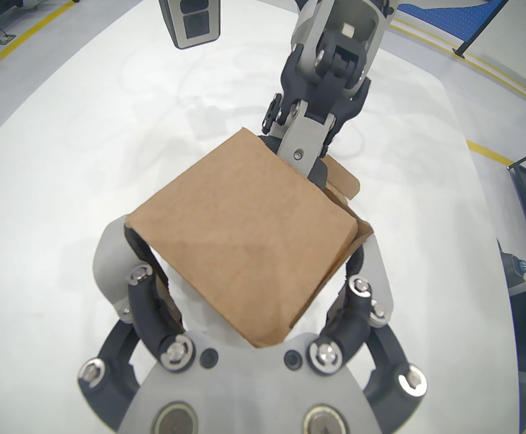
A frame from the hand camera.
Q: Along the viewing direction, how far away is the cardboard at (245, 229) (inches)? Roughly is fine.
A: 3
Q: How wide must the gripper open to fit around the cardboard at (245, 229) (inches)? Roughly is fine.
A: 3
